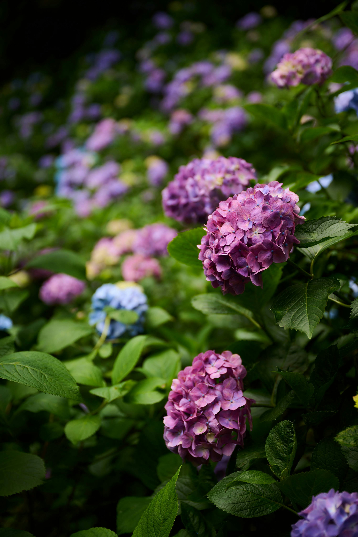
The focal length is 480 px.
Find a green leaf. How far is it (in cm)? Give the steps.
Position in the image: (245, 497)
Endpoints: (208, 493), (282, 502)
Span in pixels = sqrt((282 - 208)^2 + (502 - 493)^2) = 75 px
Physical span: about 9.0 cm
Depth = focal length * physical span / span in pixels = 480 * 9.0 / 75 = 57.6 cm
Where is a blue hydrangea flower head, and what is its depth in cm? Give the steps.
Position in the image: (118, 302)
Endpoints: (91, 325), (141, 290)
Span in pixels = sqrt((141 - 91)^2 + (325 - 290)^2) = 61 px
Physical span: about 13.1 cm
Depth = focal length * physical span / span in pixels = 480 * 13.1 / 61 = 103.1 cm
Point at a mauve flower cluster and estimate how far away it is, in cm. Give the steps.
Position in the image: (207, 408)
Endpoints: (192, 462), (225, 350)
Span in pixels = sqrt((225 - 192)^2 + (462 - 350)^2) = 117 px
Physical span: about 15.9 cm
Depth = focal length * physical span / span in pixels = 480 * 15.9 / 117 = 65.2 cm
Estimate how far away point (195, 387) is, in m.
0.665
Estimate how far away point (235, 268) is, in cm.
61.8
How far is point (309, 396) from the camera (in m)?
0.629
